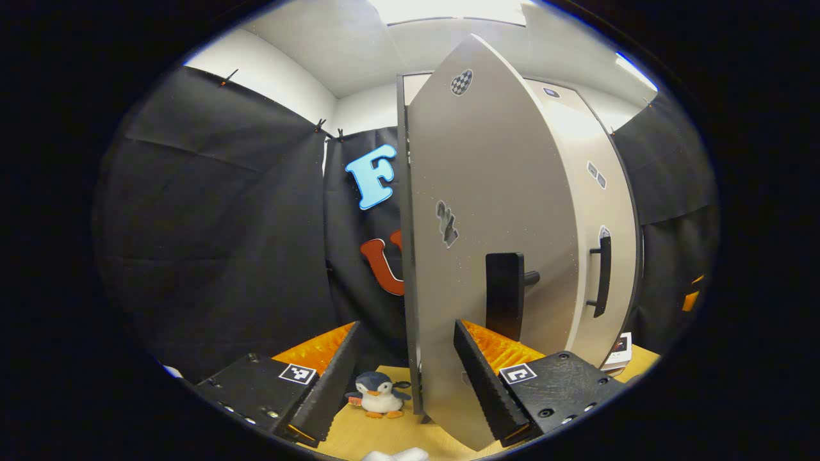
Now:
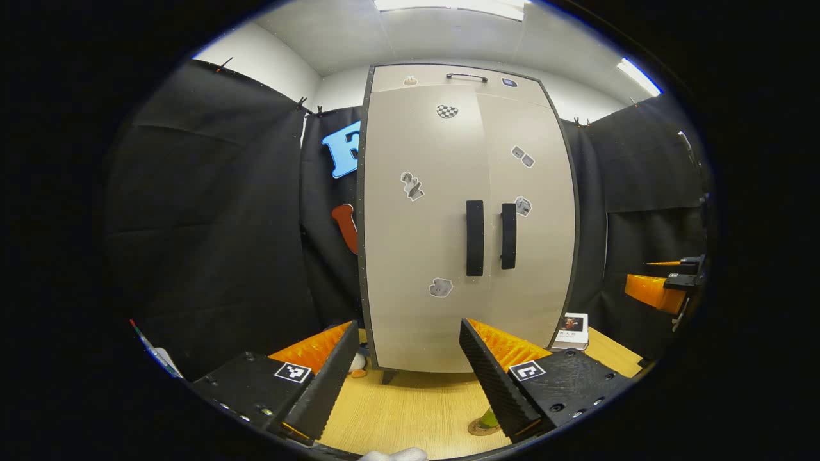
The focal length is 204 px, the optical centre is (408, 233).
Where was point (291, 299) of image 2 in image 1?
hidden
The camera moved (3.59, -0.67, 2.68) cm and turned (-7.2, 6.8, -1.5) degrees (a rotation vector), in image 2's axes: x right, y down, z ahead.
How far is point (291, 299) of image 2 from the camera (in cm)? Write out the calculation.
In image 1: hidden, so can't triangulate
Depth by eye ~ 83.8 cm
